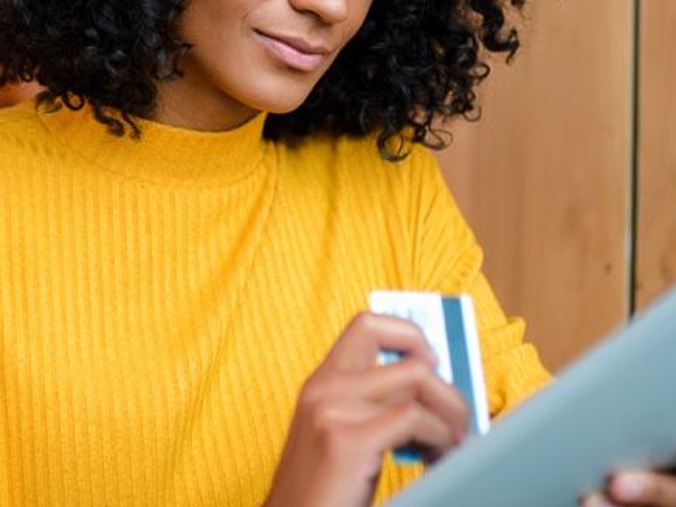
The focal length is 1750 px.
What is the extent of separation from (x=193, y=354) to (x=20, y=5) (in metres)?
0.39

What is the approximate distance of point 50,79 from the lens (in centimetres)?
174

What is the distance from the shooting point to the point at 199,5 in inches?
65.1

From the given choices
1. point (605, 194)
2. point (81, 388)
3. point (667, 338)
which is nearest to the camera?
point (667, 338)

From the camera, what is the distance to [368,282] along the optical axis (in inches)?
72.6

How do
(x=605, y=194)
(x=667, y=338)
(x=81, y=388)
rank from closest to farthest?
(x=667, y=338)
(x=81, y=388)
(x=605, y=194)

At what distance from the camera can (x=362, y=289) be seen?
184 centimetres

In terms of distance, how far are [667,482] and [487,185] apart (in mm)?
1437

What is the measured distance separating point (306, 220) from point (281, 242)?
0.06m

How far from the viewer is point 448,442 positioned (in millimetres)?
1123

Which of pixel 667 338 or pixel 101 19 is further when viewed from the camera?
pixel 101 19

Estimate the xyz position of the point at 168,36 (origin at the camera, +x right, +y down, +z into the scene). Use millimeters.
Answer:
(-163, -209, 1675)

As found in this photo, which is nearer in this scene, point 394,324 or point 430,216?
point 394,324

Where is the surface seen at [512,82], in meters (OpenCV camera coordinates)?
(0.25, -0.25, 2.58)

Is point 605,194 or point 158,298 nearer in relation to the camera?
point 158,298

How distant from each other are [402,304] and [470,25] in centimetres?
82

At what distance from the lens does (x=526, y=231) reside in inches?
101

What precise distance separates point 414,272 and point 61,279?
0.40 m

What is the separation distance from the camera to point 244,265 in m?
1.75

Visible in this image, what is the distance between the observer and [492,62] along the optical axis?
256 cm

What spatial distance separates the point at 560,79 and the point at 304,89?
98 cm

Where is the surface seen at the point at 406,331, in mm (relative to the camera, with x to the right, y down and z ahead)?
(44, 50, 1149)

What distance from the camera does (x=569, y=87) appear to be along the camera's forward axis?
2494 mm
